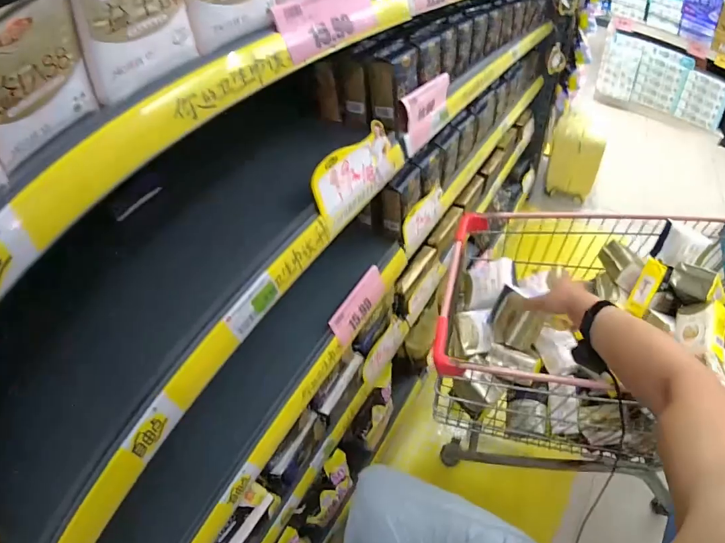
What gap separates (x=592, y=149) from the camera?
5.077ft

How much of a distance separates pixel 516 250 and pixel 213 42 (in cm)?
154.5

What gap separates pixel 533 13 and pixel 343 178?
3.167ft

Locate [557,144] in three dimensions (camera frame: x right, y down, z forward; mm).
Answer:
(850, -575, 1623)

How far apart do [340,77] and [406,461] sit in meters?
0.98

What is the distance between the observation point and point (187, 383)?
1.298 ft

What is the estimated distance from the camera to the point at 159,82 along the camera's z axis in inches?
11.19

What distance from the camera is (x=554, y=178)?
175.2 centimetres

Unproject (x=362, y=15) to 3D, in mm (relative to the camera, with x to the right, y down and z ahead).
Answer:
(-12, -288, 402)

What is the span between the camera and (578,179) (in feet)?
5.53

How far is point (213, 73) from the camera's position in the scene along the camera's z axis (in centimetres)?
28.9

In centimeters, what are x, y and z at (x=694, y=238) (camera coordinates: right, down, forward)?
(63.5, -6.4, 60.7)

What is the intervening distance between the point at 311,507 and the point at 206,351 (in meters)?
0.56

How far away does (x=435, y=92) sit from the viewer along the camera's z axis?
2.216ft

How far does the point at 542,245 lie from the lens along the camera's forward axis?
1583mm

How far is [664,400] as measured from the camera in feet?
1.07

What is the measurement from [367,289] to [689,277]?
1.962ft
